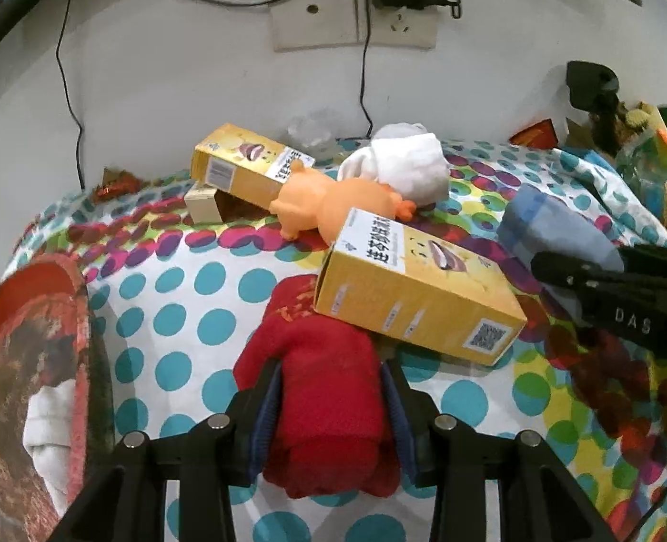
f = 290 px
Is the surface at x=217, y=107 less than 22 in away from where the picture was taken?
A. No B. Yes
B
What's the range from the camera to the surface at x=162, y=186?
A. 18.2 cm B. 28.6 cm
B
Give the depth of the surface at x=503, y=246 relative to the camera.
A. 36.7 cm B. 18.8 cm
B
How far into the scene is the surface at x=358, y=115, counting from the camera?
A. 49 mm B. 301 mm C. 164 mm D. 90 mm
B
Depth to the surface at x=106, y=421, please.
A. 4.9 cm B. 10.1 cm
B
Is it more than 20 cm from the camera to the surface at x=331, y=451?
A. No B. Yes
A
